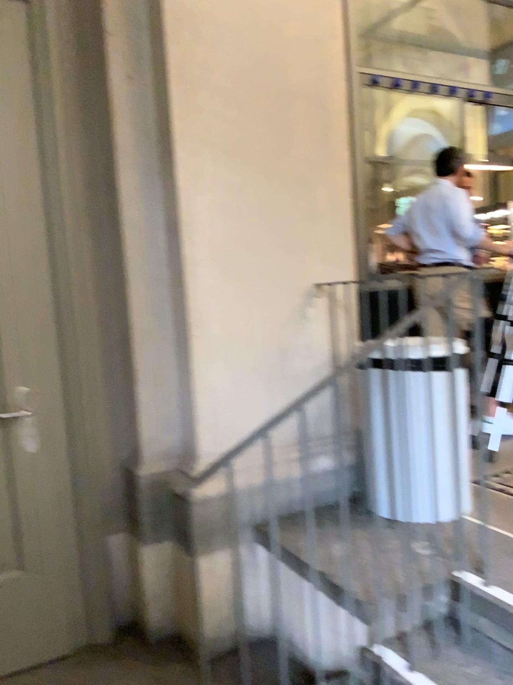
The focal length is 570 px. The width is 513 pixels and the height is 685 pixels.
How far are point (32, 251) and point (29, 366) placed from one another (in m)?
0.46

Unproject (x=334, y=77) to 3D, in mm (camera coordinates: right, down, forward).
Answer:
(354, -1216, 2654)

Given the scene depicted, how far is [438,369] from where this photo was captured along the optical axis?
212cm

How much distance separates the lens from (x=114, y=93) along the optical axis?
7.87 feet

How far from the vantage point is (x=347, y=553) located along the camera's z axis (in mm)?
2086

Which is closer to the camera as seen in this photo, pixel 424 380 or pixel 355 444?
pixel 424 380

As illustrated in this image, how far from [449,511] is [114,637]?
1.54 m

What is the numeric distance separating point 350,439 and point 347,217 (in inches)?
41.4

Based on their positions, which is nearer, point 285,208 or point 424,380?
point 424,380

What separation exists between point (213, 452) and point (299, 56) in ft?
5.85

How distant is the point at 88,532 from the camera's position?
2.47 meters

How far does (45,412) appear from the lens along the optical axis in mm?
2336

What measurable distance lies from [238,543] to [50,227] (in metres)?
1.48

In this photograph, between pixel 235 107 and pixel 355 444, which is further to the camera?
pixel 355 444

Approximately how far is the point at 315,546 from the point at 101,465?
1005 millimetres

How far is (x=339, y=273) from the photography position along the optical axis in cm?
278

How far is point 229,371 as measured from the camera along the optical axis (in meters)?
2.47

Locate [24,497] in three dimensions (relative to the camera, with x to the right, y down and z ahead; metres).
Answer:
(-0.94, 0.63, 2.30)

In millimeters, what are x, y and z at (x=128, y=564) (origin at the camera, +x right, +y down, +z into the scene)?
(-563, 974, 2494)

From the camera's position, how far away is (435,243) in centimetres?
353

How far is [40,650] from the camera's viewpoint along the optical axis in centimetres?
234
